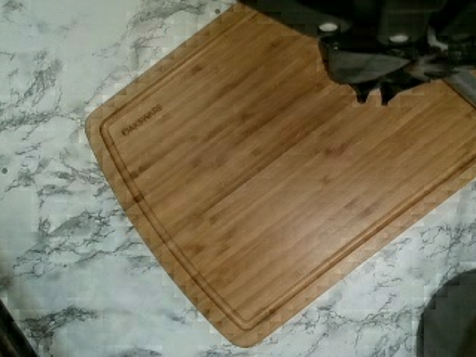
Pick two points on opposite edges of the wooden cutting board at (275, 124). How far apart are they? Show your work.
Real size ≈ 29.5 cm
Edge pixels: (203, 29), (373, 252)
Size in the image = sqrt((373 - 203)^2 + (252 - 29)^2) = 280 px
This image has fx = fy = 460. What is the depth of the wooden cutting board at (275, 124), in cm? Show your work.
Depth = focal length * real size / size in the image = 460 * 29.5 / 280 = 48.5 cm
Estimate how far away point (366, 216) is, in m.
0.459
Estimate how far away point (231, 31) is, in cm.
48.9
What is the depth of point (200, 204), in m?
0.469
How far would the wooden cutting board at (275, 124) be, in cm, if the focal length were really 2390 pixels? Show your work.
Depth = focal length * real size / size in the image = 2390 * 29.5 / 280 = 251.8 cm
